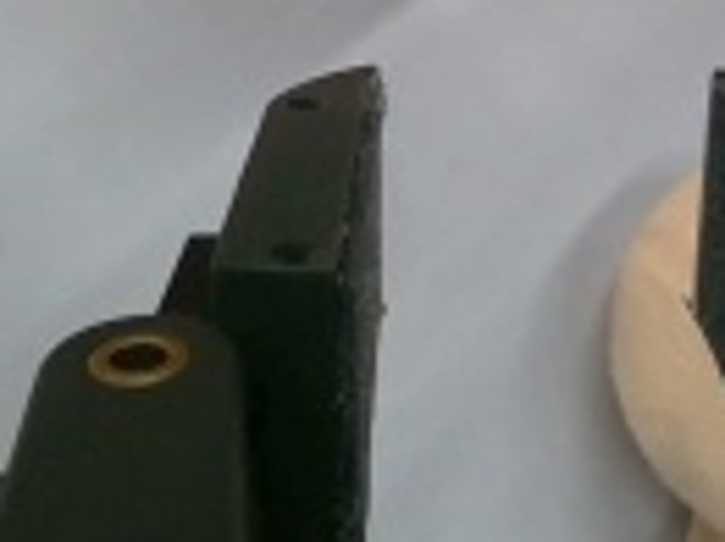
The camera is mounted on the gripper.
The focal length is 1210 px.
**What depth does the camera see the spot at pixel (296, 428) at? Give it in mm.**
78

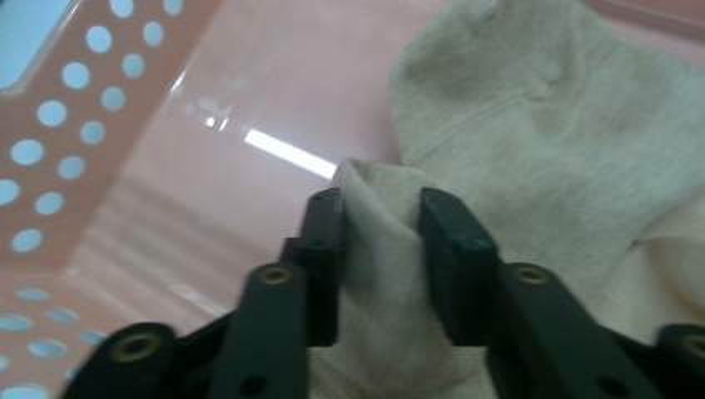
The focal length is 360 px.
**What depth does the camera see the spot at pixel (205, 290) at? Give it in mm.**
138

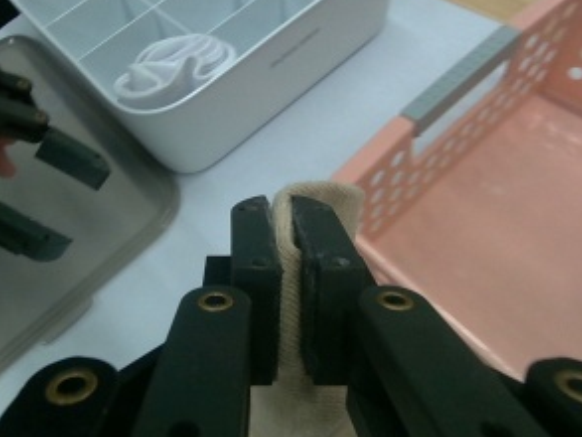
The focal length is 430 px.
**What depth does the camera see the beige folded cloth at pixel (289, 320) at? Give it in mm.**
90

